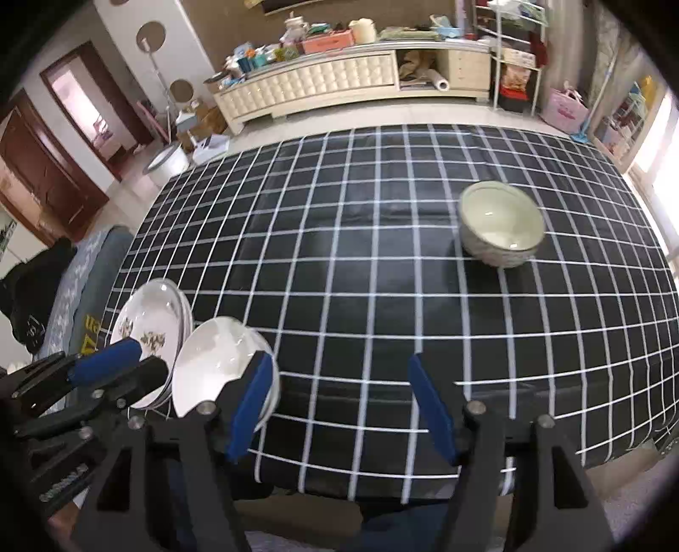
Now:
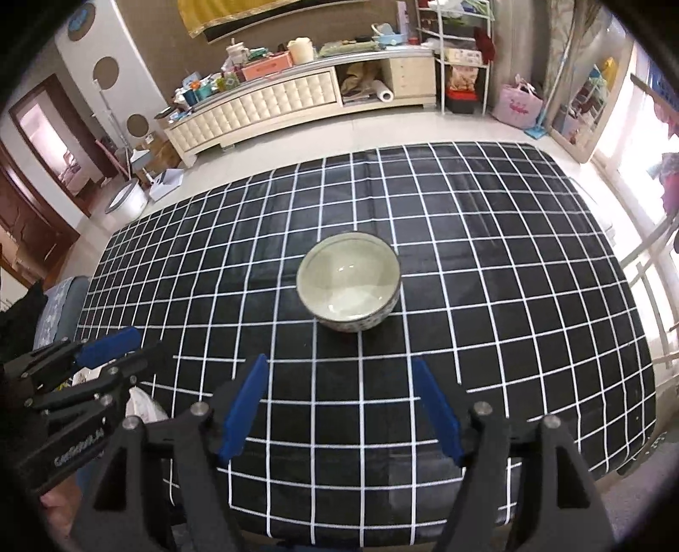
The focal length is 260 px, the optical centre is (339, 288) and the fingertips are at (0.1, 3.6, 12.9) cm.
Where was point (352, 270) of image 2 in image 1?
[490, 217]
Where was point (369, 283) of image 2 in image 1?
[504, 230]
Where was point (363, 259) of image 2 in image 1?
[501, 207]
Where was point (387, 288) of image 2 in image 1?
[520, 236]
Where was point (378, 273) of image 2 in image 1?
[512, 222]
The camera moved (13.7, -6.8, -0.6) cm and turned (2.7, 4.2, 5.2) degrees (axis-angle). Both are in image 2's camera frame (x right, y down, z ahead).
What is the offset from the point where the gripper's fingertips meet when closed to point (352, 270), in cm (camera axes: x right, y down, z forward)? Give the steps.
Match in image 1: (490, 217)
Lens distortion: too large to triangulate
Estimated depth ~ 28.2 cm
Right of the camera = (x - centre x) * depth / focal length = (352 - 339) * 28.2 / 260 = 1.4 cm
Down from the camera = (y - centre y) * depth / focal length = (270 - 288) * 28.2 / 260 = -2.0 cm
Offset = (right, down, depth) - fingertips = (1.4, -2.0, 28.2) - (0.1, 3.6, 12.9) = (1.3, -5.6, 15.3) cm
Between the fingers? no
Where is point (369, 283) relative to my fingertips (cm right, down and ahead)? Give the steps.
Match in image 1: (504, 230)
Lens distortion: too large to triangulate
Estimated depth ~ 28.2 cm
Right of the camera = (x - centre x) * depth / focal length = (369 - 339) * 28.2 / 260 = 3.3 cm
Down from the camera = (y - centre y) * depth / focal length = (283 - 288) * 28.2 / 260 = -0.5 cm
Offset = (right, down, depth) - fingertips = (3.3, -0.5, 28.2) - (0.1, 3.6, 12.9) = (3.2, -4.1, 15.3) cm
Between the fingers? no
